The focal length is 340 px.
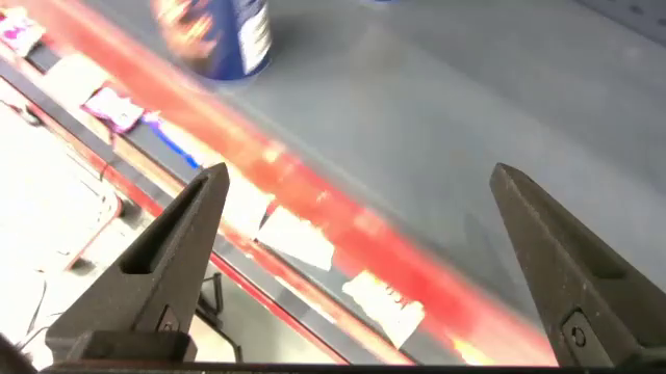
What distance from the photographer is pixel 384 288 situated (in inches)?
7.92

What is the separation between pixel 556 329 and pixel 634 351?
23mm

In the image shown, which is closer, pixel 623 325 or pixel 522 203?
pixel 623 325

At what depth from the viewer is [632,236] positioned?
0.746ft

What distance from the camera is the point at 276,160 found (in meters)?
0.22

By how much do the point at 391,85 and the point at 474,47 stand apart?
0.292 feet

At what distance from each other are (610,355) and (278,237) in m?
0.17

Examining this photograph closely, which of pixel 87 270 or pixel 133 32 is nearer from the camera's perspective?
pixel 133 32

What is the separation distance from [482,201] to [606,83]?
0.581ft

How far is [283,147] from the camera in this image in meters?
0.23

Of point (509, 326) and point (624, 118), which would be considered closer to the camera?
point (509, 326)

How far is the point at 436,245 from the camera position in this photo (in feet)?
0.69

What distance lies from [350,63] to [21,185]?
1259 mm

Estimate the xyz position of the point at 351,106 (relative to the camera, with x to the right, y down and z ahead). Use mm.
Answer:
(14, -56, 241)

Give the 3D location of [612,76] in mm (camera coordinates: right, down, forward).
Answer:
(242, -94, 292)

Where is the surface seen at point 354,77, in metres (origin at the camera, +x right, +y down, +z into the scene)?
(0.017, -0.080, 0.253)

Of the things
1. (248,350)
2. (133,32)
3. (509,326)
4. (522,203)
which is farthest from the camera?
(248,350)

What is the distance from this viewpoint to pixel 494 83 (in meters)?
0.27

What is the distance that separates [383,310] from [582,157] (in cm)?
18.9

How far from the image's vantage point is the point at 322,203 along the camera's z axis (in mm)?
215

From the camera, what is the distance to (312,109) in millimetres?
237

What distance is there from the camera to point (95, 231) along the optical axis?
989mm

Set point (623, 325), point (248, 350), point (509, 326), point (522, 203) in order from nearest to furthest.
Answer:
point (623, 325) < point (522, 203) < point (509, 326) < point (248, 350)
